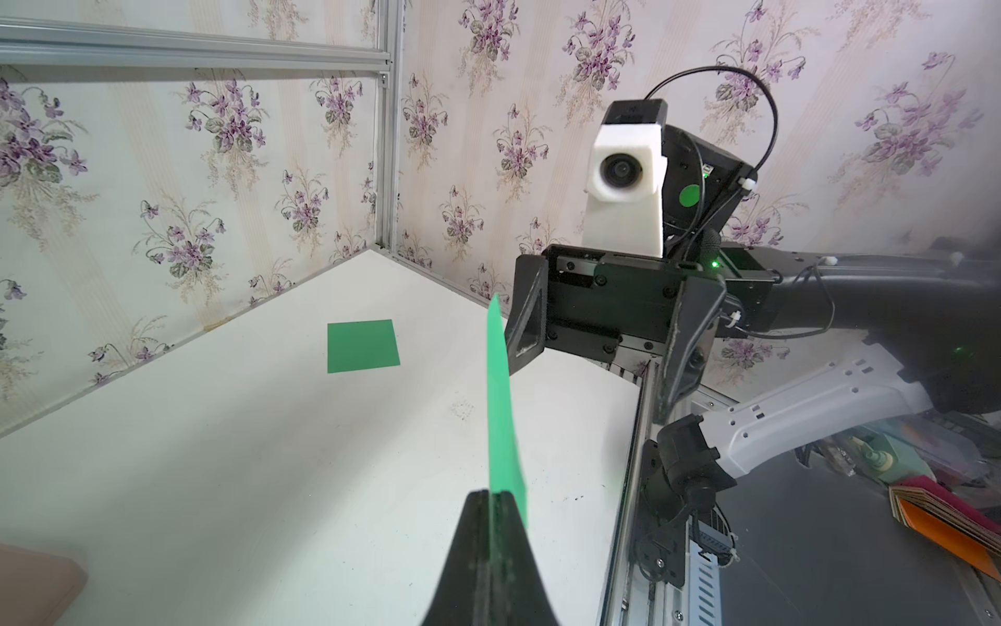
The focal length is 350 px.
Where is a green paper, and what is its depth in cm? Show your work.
Pixel: (359, 342)
Opposite edges: (328, 348), (395, 343)
Size in pixels = √((395 - 328)² + (348 - 343)²) = 67 px
Actual size ≈ 11.6 cm
Depth = focal length × actual size / size in pixels = 350 × 11.6 / 67 = 60.6 cm
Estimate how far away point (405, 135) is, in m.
0.829
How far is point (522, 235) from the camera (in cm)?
80.3
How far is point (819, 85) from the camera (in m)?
0.500
